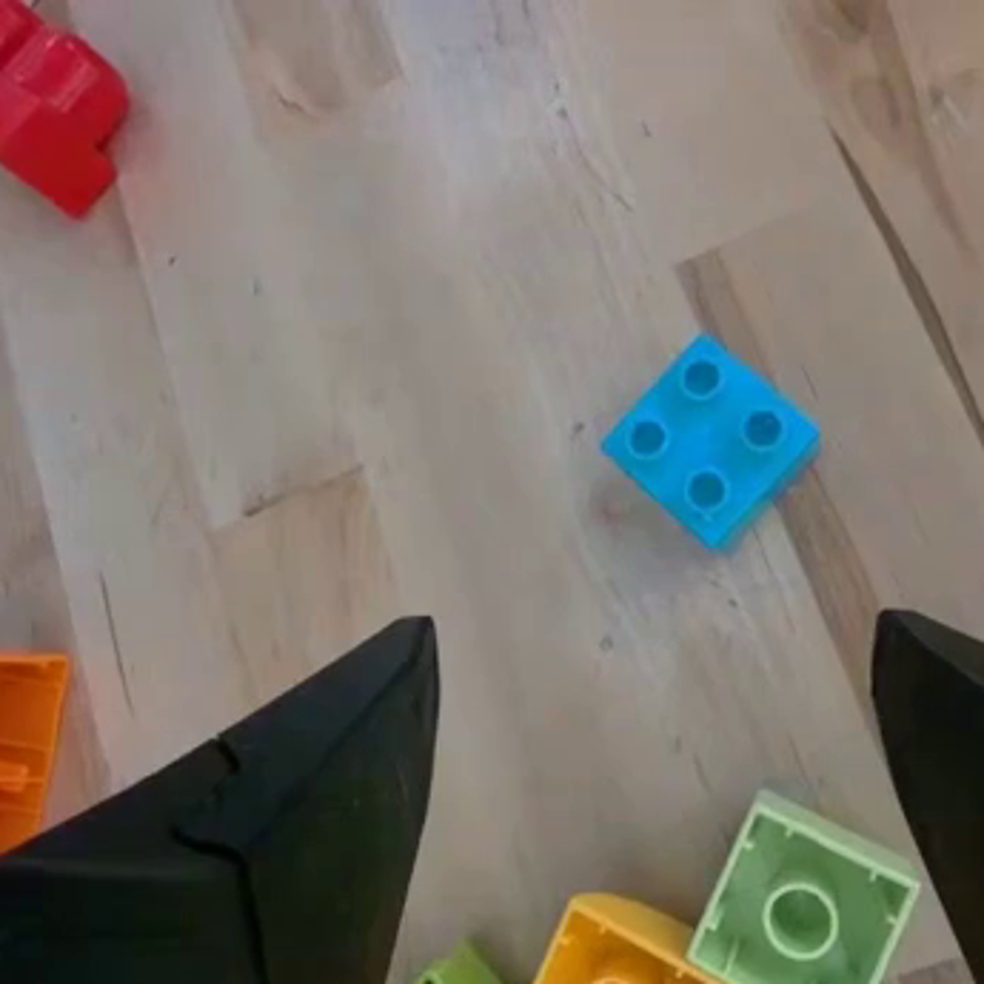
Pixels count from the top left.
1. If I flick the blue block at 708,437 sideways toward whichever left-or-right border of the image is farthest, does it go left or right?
left
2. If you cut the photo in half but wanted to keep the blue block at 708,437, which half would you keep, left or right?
right
